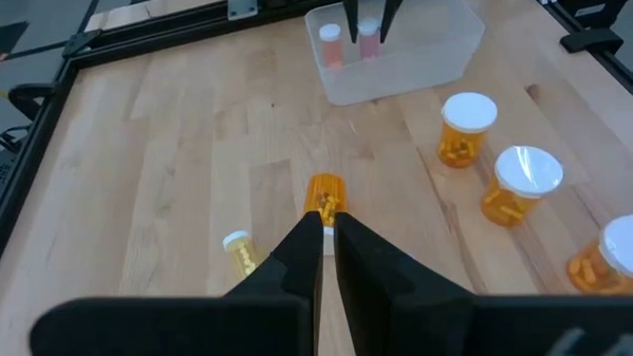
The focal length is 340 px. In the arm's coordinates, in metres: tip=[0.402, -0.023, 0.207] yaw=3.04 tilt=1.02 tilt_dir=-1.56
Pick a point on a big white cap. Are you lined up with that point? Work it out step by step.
Big white cap: pixel (528, 170)
Where the gripper would land if it went straight down: (358, 352)
Offset right in the picture ≈ 0.146 m
Offset up in the picture ≈ 0.108 m
Picture right, in the arm's axes = (cos(yaw), sin(yaw)) = (cos(3.04), sin(3.04)) = (-0.995, 0.101)
Picture up, in the arm's axes = (-sin(yaw), cos(yaw)) = (-0.101, -0.995)
Move = offset right * picture right + offset up * picture up = 0.146 * (-0.995, 0.101) + 0.108 * (-0.101, -0.995) = (-0.156, -0.093) m
Goal = tip + move = (0.402, -0.023) + (-0.156, -0.093) = (0.246, -0.116) m
Distance to move = sqrt((-0.156)^2 + (-0.093)^2) = 0.182 m
Lined up (within 0.02 m)? 0.182 >= 0.02, so no
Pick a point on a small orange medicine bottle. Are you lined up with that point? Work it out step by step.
Small orange medicine bottle: pixel (327, 191)
Where the gripper would land if it went straight down: (358, 352)
Offset right in the picture ≈ -0.013 m
Offset up in the picture ≈ 0.132 m
Picture right, in the arm's axes = (cos(yaw), sin(yaw)) = (cos(3.04), sin(3.04)) = (-0.995, 0.101)
Picture up, in the arm's axes = (-sin(yaw), cos(yaw)) = (-0.101, -0.995)
Move = offset right * picture right + offset up * picture up = -0.013 * (-0.995, 0.101) + 0.132 * (-0.101, -0.995) = (0.000, -0.133) m
Goal = tip + move = (0.402, -0.023) + (0.000, -0.133) = (0.402, -0.156) m
Distance to move = sqrt(0.000^2 + (-0.133)^2) = 0.133 m
Lined up (within 0.02 m)? 0.133 >= 0.02, so no
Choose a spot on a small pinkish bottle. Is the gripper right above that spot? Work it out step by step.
Small pinkish bottle: pixel (369, 24)
Where the gripper would land if it went straight down: (358, 352)
Offset right in the picture ≈ 0.052 m
Offset up in the picture ≈ 0.328 m
Picture right, in the arm's axes = (cos(yaw), sin(yaw)) = (cos(3.04), sin(3.04)) = (-0.995, 0.101)
Picture up, in the arm's axes = (-sin(yaw), cos(yaw)) = (-0.101, -0.995)
Move = offset right * picture right + offset up * picture up = 0.052 * (-0.995, 0.101) + 0.328 * (-0.101, -0.995) = (-0.085, -0.321) m
Goal = tip + move = (0.402, -0.023) + (-0.085, -0.321) = (0.317, -0.344) m
Distance to move = sqrt((-0.085)^2 + (-0.321)^2) = 0.332 m
Lined up (within 0.02 m)? 0.332 >= 0.02, so no
